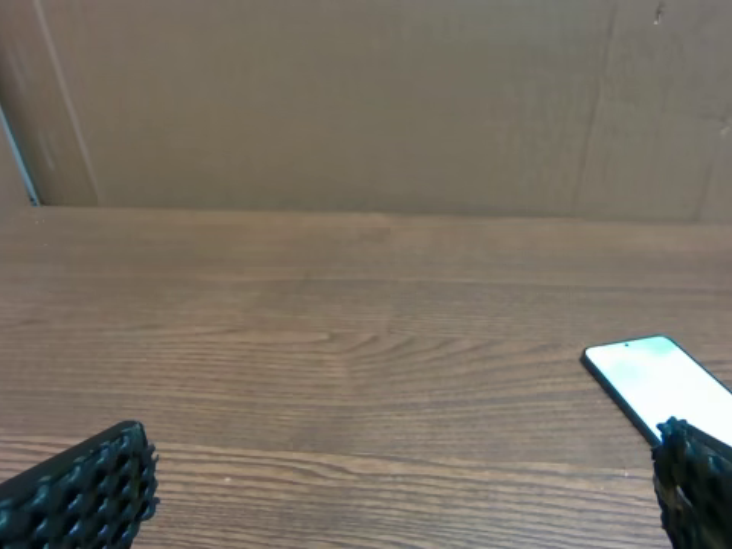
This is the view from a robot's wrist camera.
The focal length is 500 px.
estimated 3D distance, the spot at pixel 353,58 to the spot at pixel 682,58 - 35.1 cm.
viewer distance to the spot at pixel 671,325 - 39.8 cm.
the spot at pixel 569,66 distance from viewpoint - 52.1 cm.
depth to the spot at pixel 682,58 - 49.9 cm.
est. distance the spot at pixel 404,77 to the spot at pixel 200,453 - 43.9 cm.
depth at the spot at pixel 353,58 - 55.6 cm.
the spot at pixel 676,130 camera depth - 53.4 cm.
